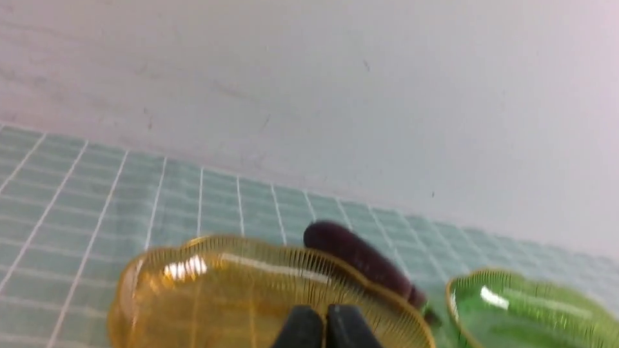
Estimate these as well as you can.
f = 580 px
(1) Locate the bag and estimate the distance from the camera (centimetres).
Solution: Not in the image.
(2) Which is nearer to the camera, would you say: the yellow plate at (208,324) or the spot at pixel (28,71)?
Solution: yellow plate at (208,324)
